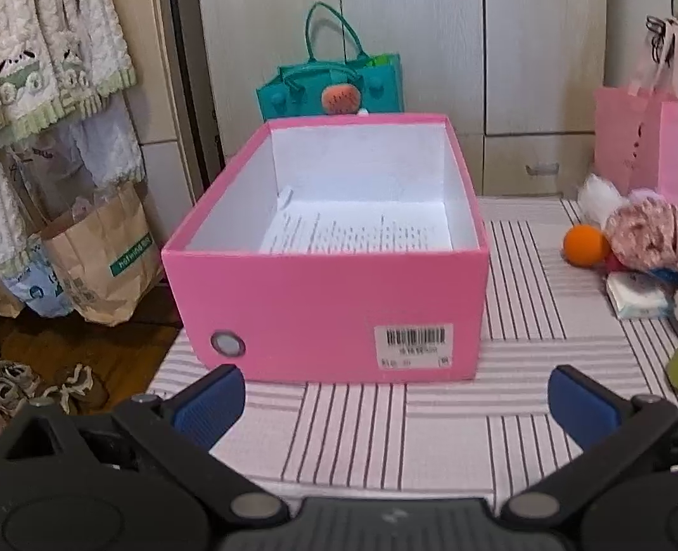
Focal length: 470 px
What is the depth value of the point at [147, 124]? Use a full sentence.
From where the picture was taken, the point at [147, 124] is about 1307 millimetres away.
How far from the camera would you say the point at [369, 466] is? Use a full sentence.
The camera sees the point at [369, 466] at a depth of 273 millimetres.
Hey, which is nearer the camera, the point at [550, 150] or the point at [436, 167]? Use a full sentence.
Of the point at [436, 167] and the point at [550, 150], the one nearer the lens is the point at [436, 167].
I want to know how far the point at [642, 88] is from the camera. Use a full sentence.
In camera coordinates, the point at [642, 88] has a depth of 822 millimetres.
